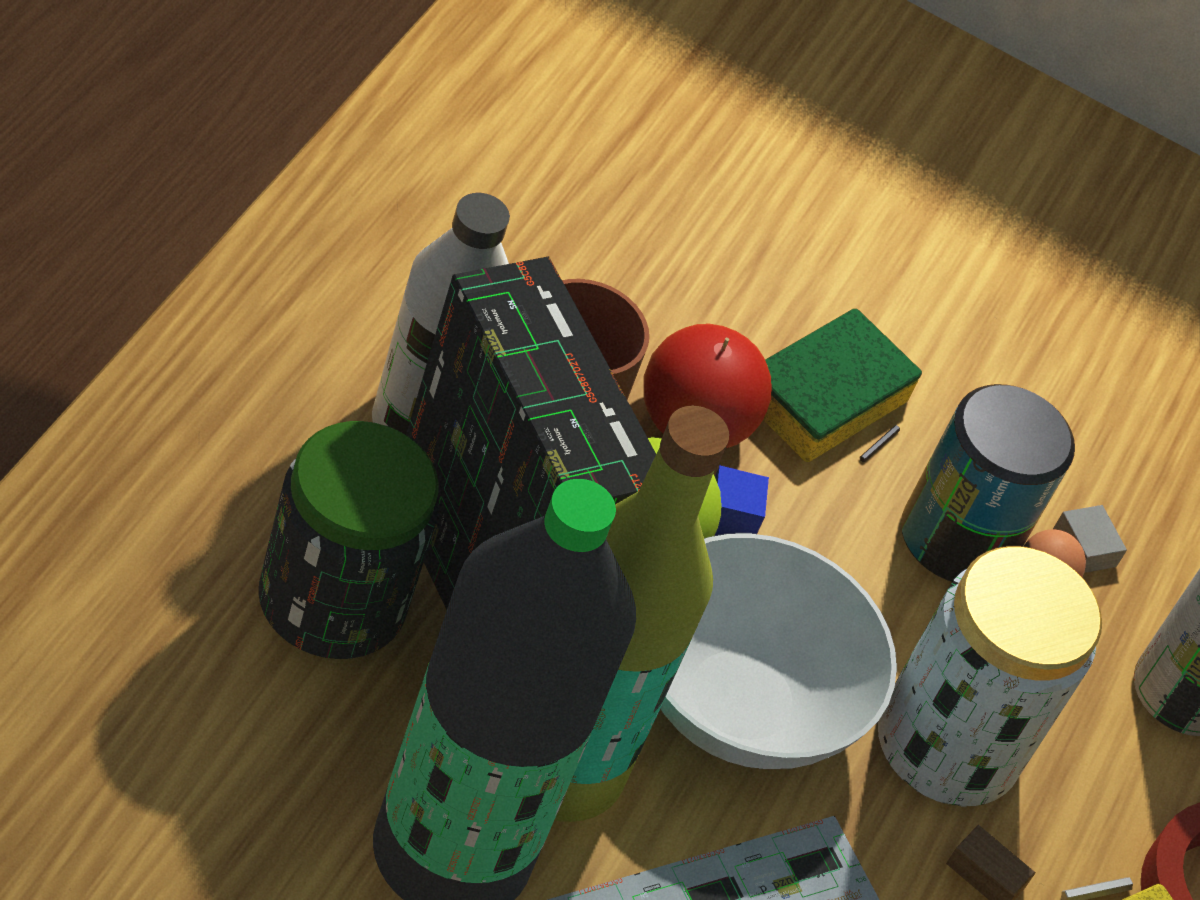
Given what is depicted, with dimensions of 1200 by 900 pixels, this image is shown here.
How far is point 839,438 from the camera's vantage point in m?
1.792

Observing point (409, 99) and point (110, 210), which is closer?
point (409, 99)

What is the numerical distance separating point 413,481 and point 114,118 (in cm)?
153.2

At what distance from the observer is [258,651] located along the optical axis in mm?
1607

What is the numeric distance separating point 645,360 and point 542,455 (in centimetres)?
32.6

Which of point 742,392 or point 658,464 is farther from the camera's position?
point 742,392

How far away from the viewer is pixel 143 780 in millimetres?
1540

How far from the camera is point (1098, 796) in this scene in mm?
1681

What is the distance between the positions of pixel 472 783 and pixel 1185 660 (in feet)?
1.552

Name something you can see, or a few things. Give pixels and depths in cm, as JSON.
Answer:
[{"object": "bottle", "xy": [507, 704], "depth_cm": 137.5}]

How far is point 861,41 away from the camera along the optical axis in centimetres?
203.8

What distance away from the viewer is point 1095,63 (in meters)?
2.037

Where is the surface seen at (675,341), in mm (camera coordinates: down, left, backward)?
(-65, -45, -1738)

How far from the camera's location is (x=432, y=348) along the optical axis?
1594mm

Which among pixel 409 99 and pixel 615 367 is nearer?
pixel 615 367

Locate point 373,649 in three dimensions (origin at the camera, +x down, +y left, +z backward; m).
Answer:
(0.111, 0.126, -1.615)

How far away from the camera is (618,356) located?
69.24 inches

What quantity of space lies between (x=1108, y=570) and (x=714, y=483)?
27.7 centimetres
